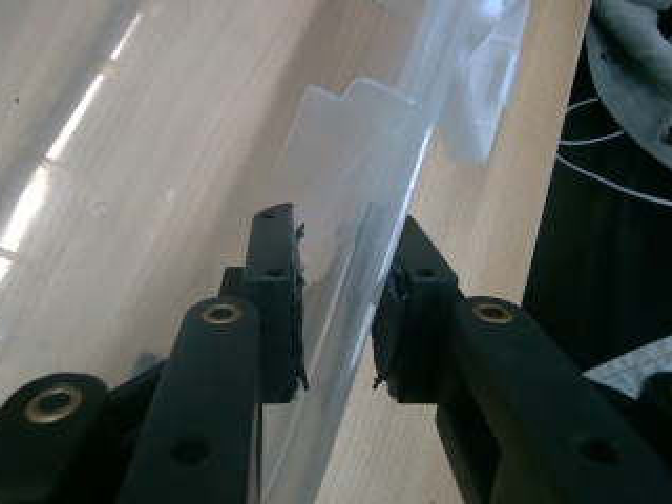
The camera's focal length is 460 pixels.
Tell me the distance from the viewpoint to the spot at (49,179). 16 cm.
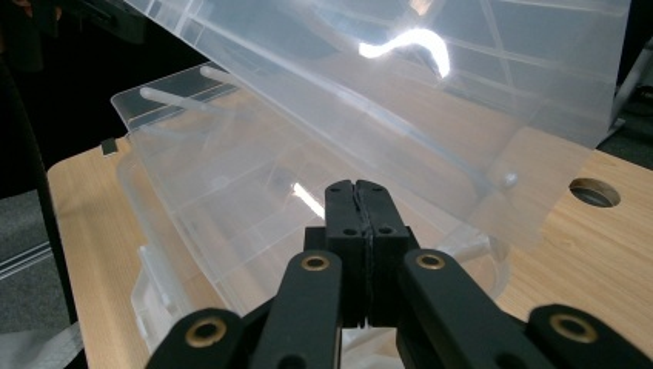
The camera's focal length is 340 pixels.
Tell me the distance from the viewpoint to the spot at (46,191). 41 cm.
